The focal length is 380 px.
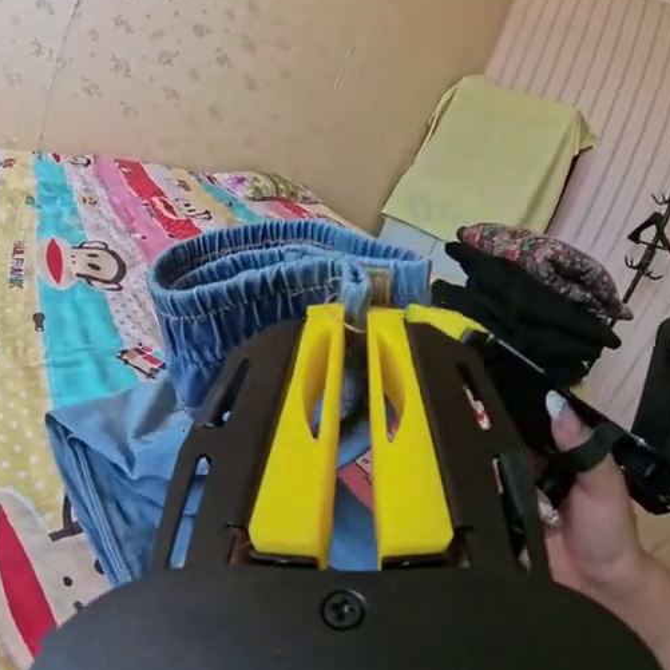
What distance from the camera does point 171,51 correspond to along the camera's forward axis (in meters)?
1.396

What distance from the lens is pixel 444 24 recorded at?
88.64 inches

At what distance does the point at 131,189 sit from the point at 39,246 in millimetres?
756

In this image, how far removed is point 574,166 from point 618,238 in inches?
27.43

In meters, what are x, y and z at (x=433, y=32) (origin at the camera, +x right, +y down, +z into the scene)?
(0.726, -2.307, 2.253)

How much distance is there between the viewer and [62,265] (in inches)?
26.04

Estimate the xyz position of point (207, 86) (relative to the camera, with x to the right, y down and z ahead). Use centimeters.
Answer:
(-66.9, -125.4, 161.7)

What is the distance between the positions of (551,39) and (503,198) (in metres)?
1.776

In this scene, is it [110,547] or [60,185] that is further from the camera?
[60,185]

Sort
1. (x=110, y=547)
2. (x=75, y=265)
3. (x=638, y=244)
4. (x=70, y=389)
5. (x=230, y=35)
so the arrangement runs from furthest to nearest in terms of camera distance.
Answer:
(x=638, y=244)
(x=230, y=35)
(x=75, y=265)
(x=70, y=389)
(x=110, y=547)

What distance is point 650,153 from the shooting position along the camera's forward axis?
6.744 feet

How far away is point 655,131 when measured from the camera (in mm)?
1985

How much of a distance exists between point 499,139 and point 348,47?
130.4 centimetres

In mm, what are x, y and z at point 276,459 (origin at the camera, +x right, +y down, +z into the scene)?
(-12, 26, 76)

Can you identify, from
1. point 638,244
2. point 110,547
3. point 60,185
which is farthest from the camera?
point 638,244

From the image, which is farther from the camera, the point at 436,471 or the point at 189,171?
the point at 189,171

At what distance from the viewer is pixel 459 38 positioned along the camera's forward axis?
7.912ft

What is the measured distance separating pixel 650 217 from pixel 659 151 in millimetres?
695

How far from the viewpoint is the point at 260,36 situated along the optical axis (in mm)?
1605

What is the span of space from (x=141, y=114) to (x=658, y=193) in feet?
11.282

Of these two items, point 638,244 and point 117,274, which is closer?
point 117,274

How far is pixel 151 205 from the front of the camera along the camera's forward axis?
1.224 metres

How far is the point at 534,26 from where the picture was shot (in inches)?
94.72
